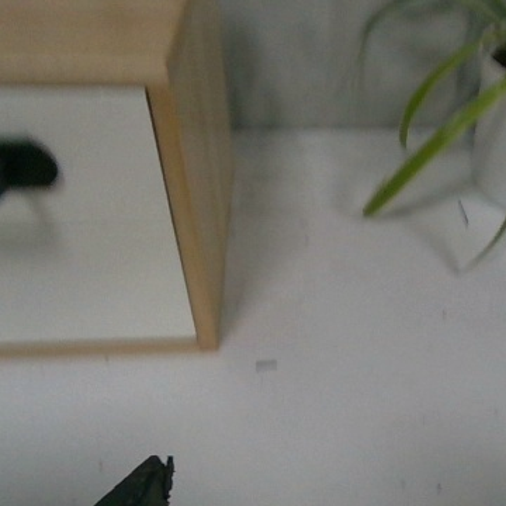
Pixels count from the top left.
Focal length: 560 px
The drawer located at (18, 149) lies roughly 26.7 cm from the fingertips.
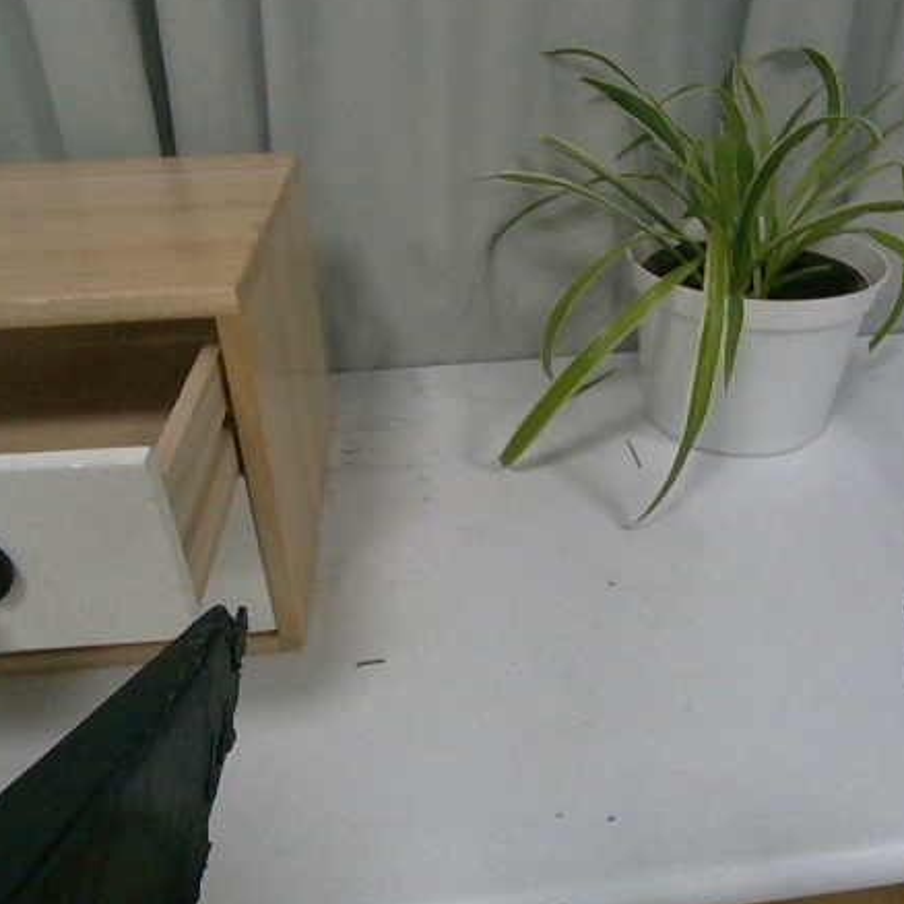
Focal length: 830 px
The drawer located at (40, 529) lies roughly 22.5 cm from the fingertips.
